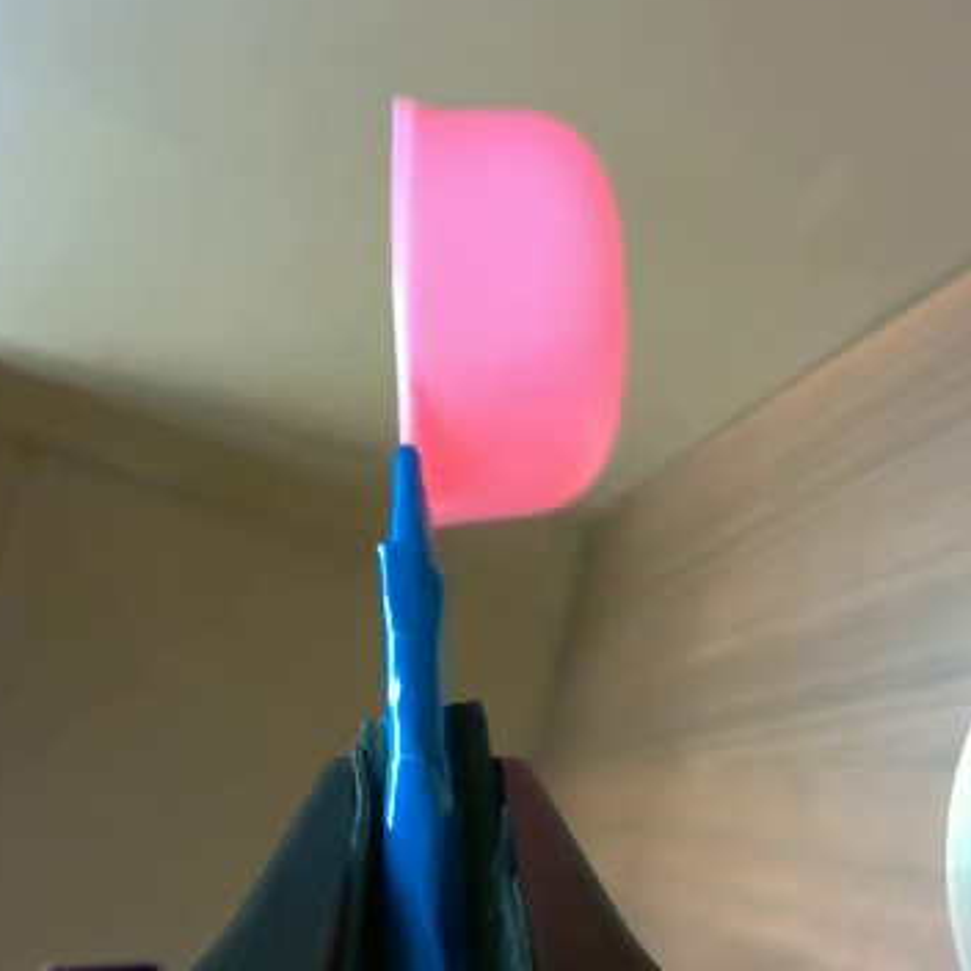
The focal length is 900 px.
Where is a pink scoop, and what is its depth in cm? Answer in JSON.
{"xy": [508, 227], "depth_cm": 13.9}
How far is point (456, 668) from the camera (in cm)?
94.5
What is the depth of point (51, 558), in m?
0.902
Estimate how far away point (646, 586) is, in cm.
81.3
